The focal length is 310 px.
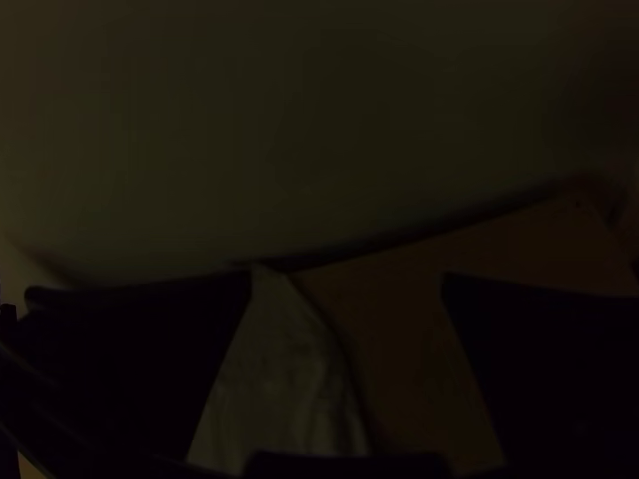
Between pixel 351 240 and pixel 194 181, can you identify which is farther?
pixel 351 240

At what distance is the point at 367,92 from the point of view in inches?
8.68

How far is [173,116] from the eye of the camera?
22.1 centimetres

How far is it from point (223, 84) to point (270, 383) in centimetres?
27.3

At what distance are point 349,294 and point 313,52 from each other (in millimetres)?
227

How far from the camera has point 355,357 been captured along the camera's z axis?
10.65 inches

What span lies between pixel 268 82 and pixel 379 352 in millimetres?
249

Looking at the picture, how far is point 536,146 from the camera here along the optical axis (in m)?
0.272

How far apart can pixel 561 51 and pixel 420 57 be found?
156 mm

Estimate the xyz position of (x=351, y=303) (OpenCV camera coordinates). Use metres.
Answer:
(0.031, 0.065, 0.301)

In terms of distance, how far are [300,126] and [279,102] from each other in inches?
1.14

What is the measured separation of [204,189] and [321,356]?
19.8 cm

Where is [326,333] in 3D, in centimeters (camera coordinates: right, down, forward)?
(0.5, 9.2, 29.1)

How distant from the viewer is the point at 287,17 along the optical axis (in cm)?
16.7

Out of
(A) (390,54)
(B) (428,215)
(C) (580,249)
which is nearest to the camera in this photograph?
(A) (390,54)

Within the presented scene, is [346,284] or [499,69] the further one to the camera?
[346,284]

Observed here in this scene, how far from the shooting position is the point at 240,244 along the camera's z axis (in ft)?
1.179

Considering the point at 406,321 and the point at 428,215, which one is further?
the point at 428,215

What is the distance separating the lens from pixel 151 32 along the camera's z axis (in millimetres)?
160

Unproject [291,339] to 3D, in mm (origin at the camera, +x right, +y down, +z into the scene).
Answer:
(-29, 102, 300)

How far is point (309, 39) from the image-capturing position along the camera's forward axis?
0.183 metres

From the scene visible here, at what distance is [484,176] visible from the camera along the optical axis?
0.303 metres

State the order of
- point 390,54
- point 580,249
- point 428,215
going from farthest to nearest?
point 428,215 → point 580,249 → point 390,54
